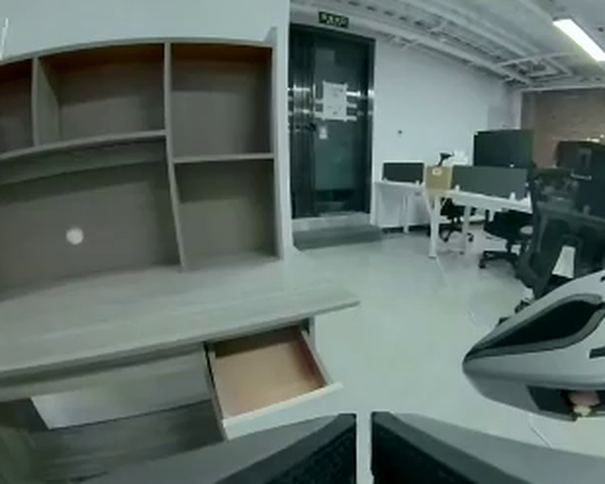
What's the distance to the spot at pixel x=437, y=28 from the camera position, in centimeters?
323.3 centimeters.
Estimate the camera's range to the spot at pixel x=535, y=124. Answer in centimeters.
427.6 centimeters.
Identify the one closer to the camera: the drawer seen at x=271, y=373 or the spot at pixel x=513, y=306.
The drawer seen at x=271, y=373.
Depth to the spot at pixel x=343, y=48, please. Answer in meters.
3.582 meters.
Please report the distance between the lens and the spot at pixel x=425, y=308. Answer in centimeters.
193.3 centimeters.
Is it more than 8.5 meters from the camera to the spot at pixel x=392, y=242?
No.
